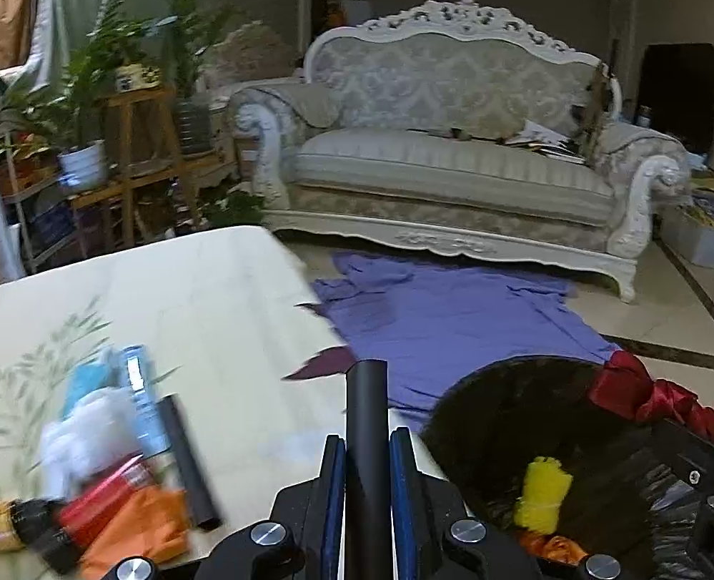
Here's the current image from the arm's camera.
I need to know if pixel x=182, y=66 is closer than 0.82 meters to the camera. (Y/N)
N.
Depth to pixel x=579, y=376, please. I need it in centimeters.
About 37.5 centimeters.
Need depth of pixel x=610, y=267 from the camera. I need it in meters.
About 1.561 meters.
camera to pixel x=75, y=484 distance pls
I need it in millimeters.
About 166 millimeters.
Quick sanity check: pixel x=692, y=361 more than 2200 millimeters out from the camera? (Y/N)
N.
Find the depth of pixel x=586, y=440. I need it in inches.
About 15.0 inches.
